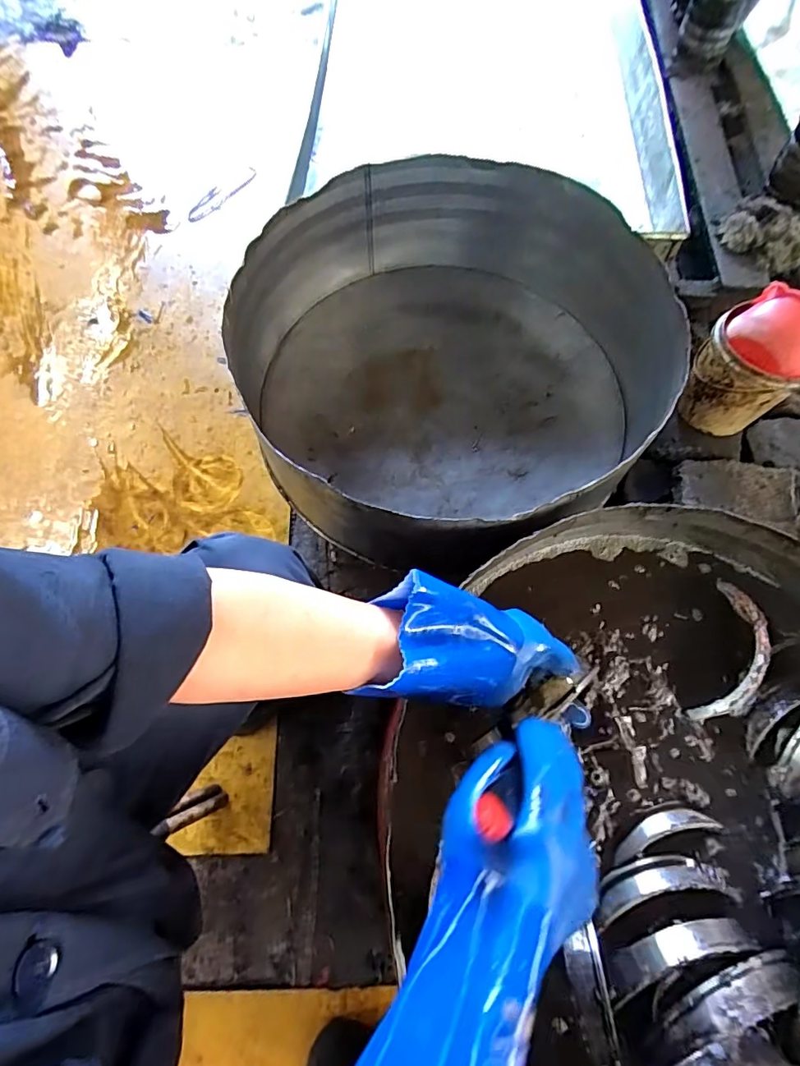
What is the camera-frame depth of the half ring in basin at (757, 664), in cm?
53.6
